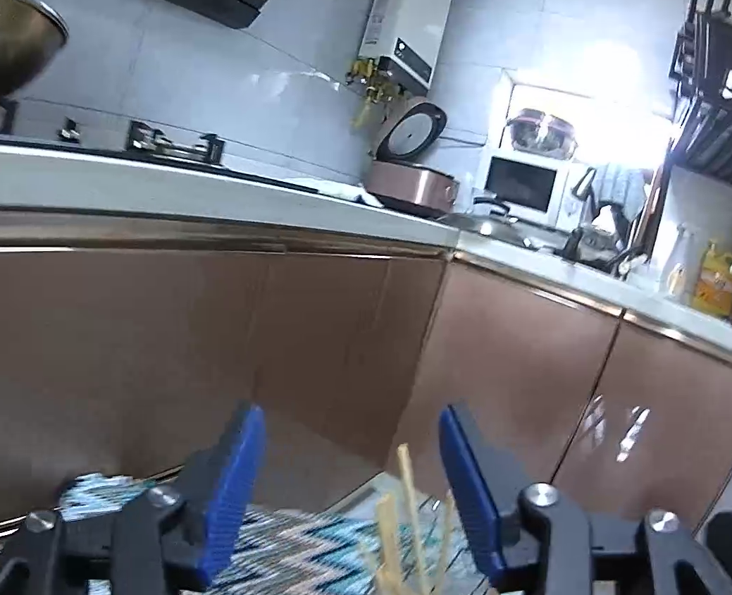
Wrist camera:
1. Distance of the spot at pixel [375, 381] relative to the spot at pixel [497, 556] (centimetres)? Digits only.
86.8
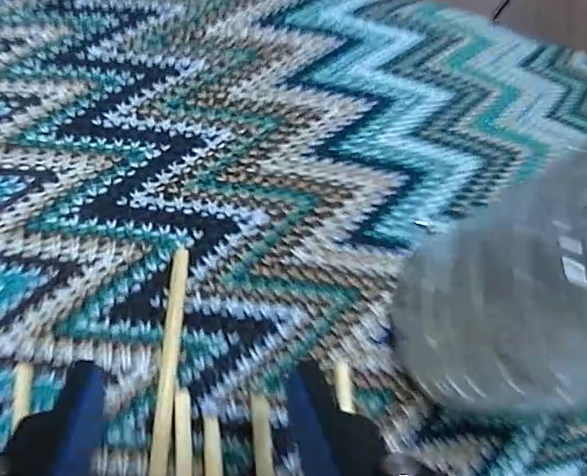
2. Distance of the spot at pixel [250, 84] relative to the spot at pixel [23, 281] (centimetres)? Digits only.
12.6
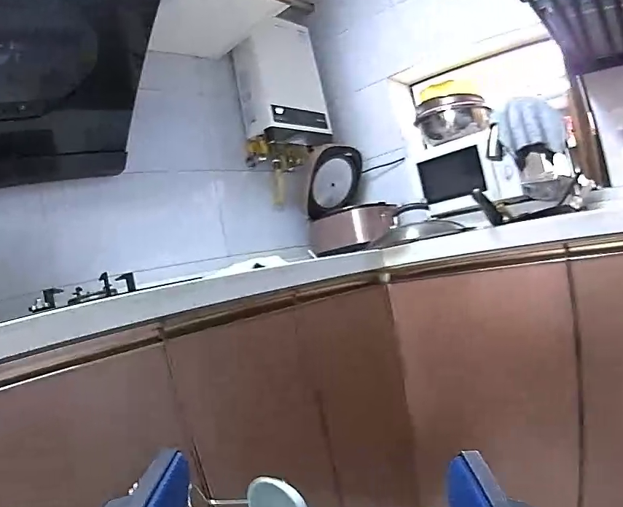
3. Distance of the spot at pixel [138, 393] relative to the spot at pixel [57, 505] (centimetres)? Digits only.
20.8
